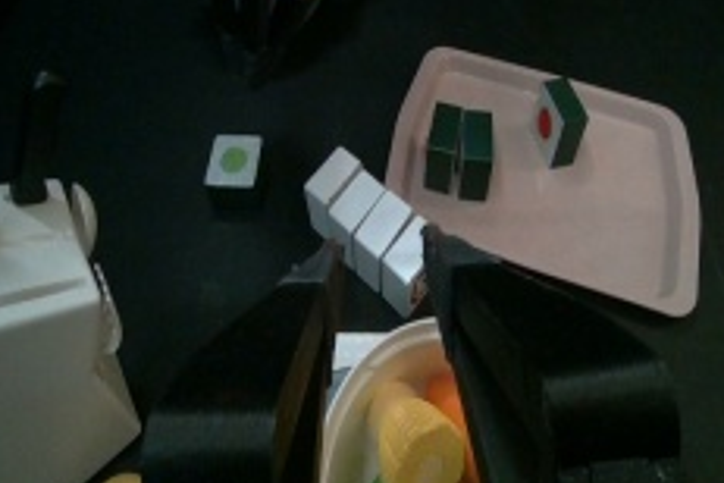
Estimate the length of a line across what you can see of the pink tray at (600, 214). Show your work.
Real size ≈ 24.4 cm
Opposite edges: (400, 120), (700, 222)
Size in the image = √((700 - 400)² + (222 - 120)²) = 317 px
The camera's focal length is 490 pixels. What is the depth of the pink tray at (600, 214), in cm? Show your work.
Depth = focal length × real size / size in the image = 490 × 24.4 / 317 = 37.7 cm
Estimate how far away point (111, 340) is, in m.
0.257
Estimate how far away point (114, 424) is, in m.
0.290
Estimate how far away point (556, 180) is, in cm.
41.2
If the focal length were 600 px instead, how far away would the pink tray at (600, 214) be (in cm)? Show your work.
Depth = focal length × real size / size in the image = 600 × 24.4 / 317 = 46.2 cm
